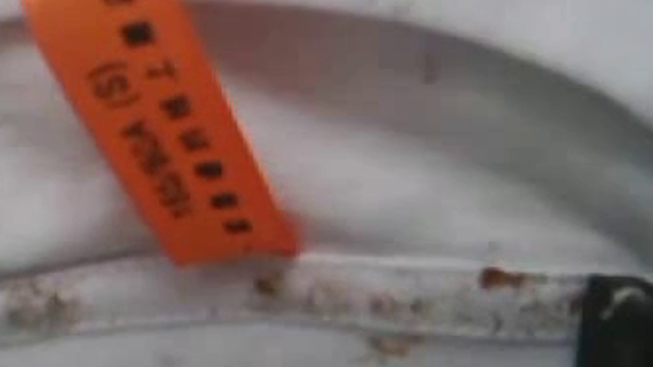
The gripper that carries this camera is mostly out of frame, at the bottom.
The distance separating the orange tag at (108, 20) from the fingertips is 5.2 centimeters.
